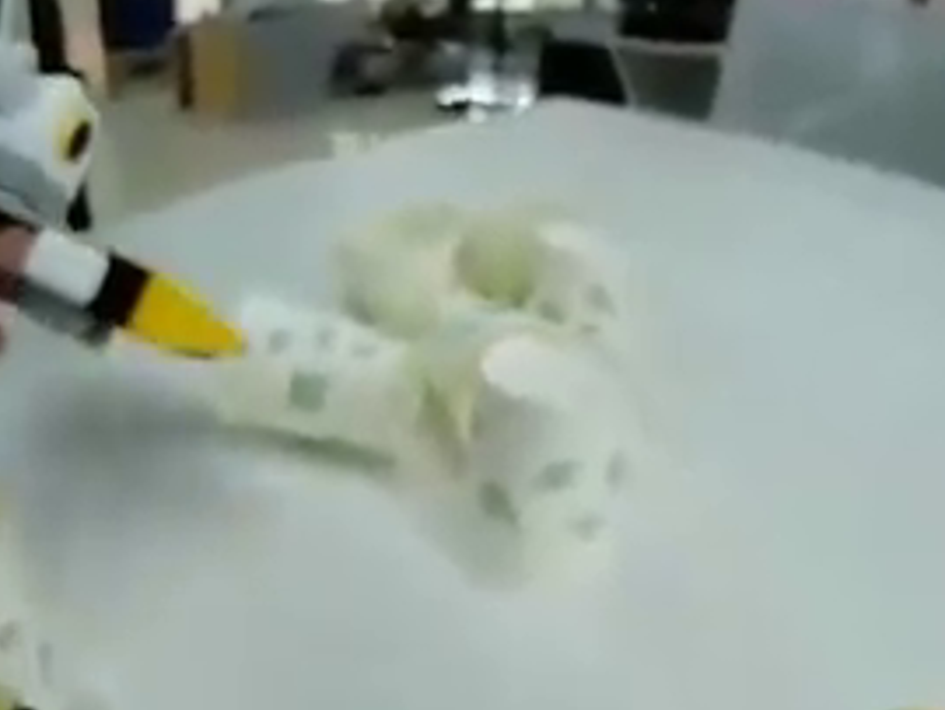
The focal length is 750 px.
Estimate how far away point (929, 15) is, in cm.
81.2
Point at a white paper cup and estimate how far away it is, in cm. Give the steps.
Pixel: (313, 375)
Endpoints: (301, 439), (331, 317)
Size in pixels = sqrt((331 - 301)^2 + (439 - 317)^2) = 126 px
True size: about 5.8 cm
Distance from the camera = focal length * true size / size in pixels = 750 * 5.8 / 126 = 34.5 cm
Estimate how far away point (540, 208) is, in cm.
41.0
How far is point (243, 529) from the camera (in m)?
0.310
